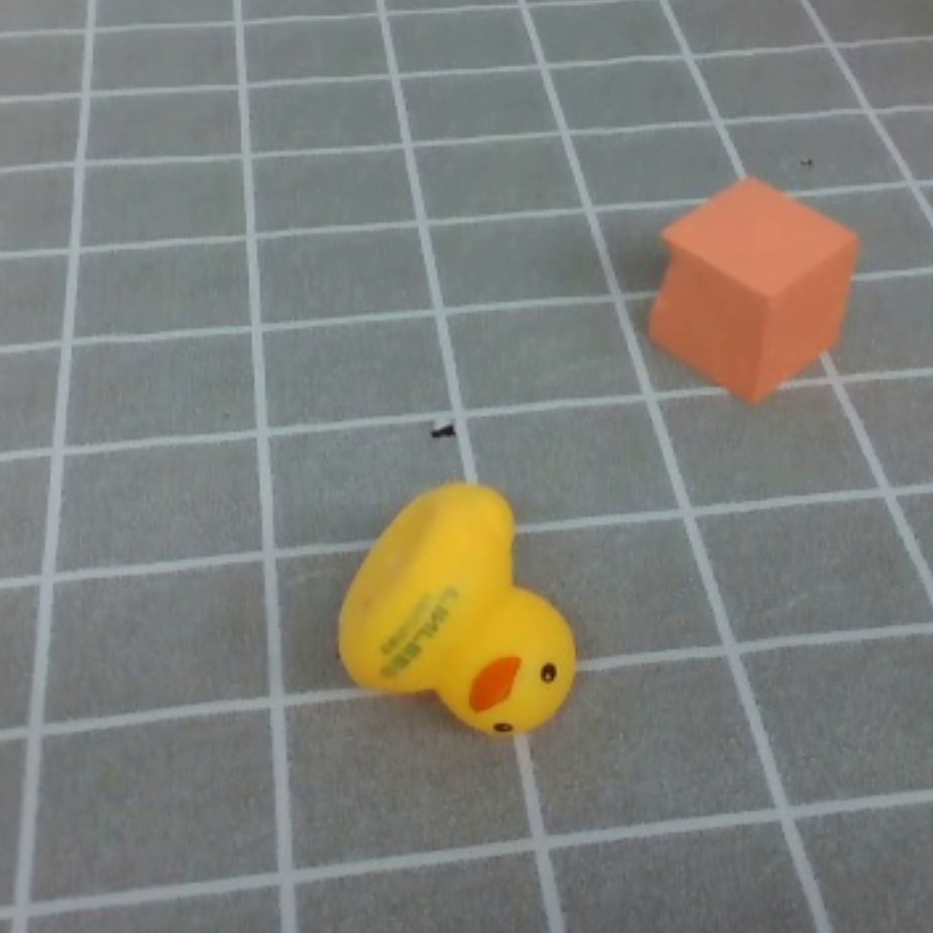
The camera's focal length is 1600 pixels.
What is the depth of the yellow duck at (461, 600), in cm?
34.0
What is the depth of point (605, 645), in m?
0.36
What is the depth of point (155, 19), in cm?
57.5
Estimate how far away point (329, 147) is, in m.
0.52
